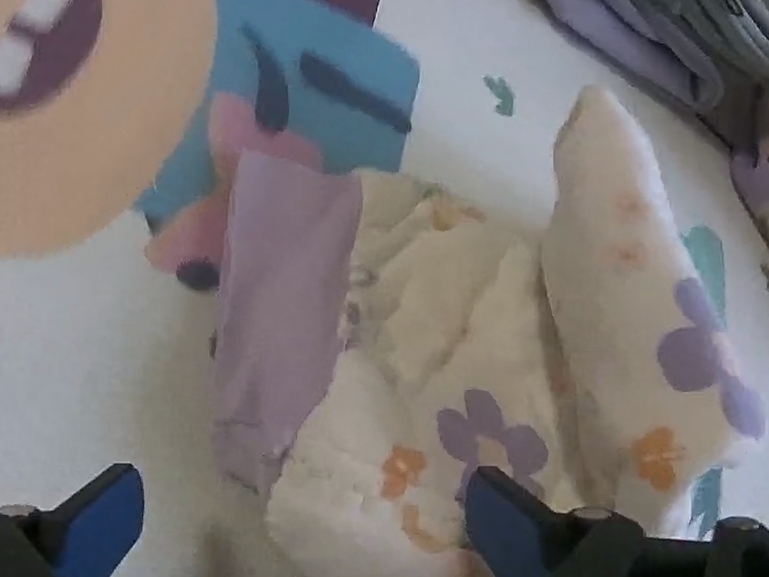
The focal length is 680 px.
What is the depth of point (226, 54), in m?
0.27
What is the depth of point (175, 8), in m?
0.27
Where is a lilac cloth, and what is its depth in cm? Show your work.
Pixel: (295, 217)
Edges: (219, 317), (338, 334)
Span in pixels = sqrt((338 - 219)^2 + (334 - 317)^2) = 120 px
Real span: about 4.2 cm
Distance = focal length * real span / span in pixels = 680 * 4.2 / 120 = 23.8 cm
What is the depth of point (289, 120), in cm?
27.7
